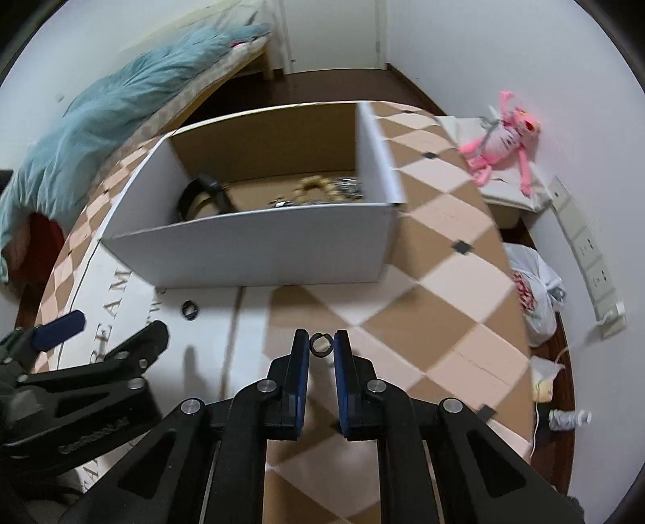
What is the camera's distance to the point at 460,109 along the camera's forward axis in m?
0.845

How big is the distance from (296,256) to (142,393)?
10.0 centimetres

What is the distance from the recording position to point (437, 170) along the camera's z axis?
212 mm

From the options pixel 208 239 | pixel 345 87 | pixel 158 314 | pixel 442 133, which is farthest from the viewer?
pixel 345 87

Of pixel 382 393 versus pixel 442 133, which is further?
pixel 442 133

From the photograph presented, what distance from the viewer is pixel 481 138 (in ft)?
1.896

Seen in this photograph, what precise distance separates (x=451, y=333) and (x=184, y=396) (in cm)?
17.7

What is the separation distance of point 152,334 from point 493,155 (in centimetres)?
85.7

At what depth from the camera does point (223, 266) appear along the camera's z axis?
0.466 feet

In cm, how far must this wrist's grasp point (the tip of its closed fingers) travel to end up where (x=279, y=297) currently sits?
4.7

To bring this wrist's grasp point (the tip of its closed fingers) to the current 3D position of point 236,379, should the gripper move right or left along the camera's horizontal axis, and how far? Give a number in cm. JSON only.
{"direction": "left", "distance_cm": 5.3}

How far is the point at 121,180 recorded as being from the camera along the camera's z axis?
281mm

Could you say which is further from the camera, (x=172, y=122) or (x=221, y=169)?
(x=172, y=122)

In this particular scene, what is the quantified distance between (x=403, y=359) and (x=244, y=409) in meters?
0.099

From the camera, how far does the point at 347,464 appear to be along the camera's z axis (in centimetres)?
10.7

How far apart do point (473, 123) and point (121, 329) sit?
106.5 cm

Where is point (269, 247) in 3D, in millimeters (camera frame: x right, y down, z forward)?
(-26, -14, 125)

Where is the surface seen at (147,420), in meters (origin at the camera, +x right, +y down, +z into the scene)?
(-0.069, 0.058, 0.068)

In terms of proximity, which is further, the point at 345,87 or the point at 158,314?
the point at 345,87

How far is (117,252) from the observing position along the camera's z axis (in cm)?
12.3

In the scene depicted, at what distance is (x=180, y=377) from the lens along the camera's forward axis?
0.450 ft

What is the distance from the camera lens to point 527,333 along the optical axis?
128 millimetres

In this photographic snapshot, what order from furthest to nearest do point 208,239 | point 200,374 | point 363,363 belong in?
point 200,374 → point 208,239 → point 363,363

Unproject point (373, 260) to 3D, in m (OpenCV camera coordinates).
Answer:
(0.029, -0.007, 0.136)

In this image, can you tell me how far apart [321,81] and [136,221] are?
2.059m

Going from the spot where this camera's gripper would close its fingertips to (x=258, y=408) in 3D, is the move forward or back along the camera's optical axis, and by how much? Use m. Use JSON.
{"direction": "back", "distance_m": 0.061}

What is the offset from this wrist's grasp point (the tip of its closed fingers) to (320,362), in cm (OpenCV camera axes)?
(-0.1, 1.5, 0.9)
